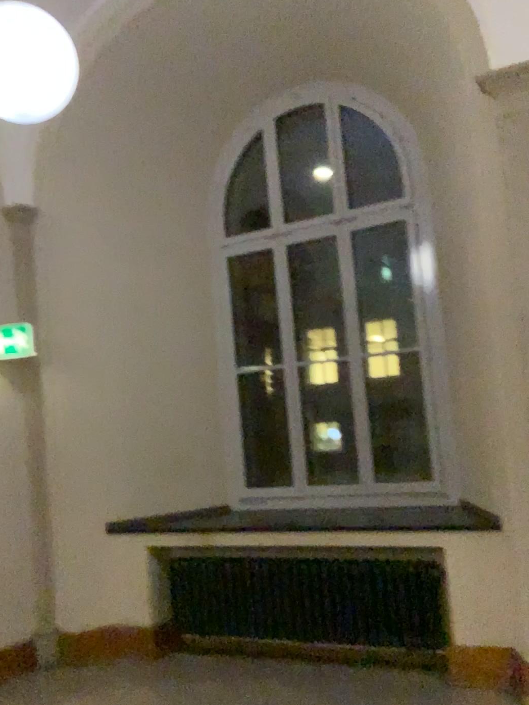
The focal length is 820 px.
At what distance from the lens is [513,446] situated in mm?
4277

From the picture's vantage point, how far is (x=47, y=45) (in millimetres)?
3484

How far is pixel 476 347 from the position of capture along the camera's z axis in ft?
15.2

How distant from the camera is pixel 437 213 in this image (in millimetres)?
4810

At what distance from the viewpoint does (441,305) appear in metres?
4.98

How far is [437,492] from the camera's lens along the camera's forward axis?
16.4 feet

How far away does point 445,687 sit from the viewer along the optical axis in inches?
176

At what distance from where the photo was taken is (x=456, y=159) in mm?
4599

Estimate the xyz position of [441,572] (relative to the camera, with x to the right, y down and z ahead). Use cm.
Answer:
(104, 130, 485)

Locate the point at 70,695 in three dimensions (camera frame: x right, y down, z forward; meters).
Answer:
(-1.12, 1.98, 4.65)

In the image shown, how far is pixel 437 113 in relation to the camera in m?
4.63

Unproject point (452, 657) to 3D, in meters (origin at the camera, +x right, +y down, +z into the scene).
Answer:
(1.08, 1.75, 4.73)
